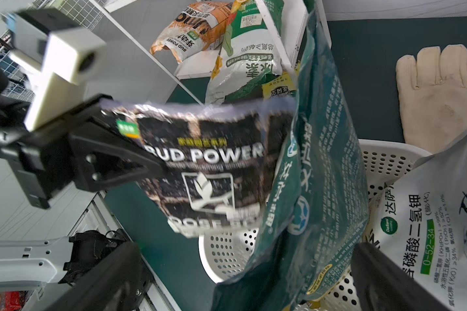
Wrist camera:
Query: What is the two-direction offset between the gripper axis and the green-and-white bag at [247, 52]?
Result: Go 0.008 metres right and 0.036 metres up.
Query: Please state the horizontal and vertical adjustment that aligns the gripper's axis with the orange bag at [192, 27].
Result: The gripper should go 0.093 metres left and 0.066 metres up.
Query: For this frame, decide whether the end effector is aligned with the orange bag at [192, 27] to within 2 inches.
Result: no
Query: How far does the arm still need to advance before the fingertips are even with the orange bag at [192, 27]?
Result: About 0.379 metres along the axis.
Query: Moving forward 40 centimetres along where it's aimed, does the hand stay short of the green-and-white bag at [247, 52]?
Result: no
